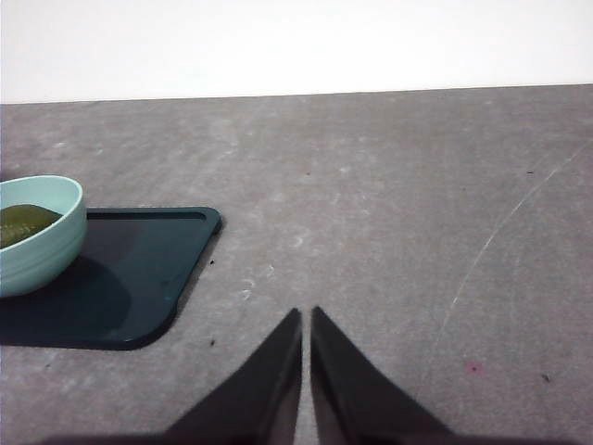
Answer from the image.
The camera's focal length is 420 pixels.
**Question:** How far is the surface at (439, 150) from me, looking through this camera?
A: 0.47 m B: 0.33 m C: 0.17 m D: 0.24 m
**Answer:** A

**Question:** How far is the surface at (41, 239) from me, looking through this camera?
A: 0.51 m B: 0.28 m
**Answer:** B

**Question:** How far is the surface at (230, 57) from me, looking through this camera?
A: 0.67 m B: 0.10 m C: 0.35 m D: 0.19 m
**Answer:** A

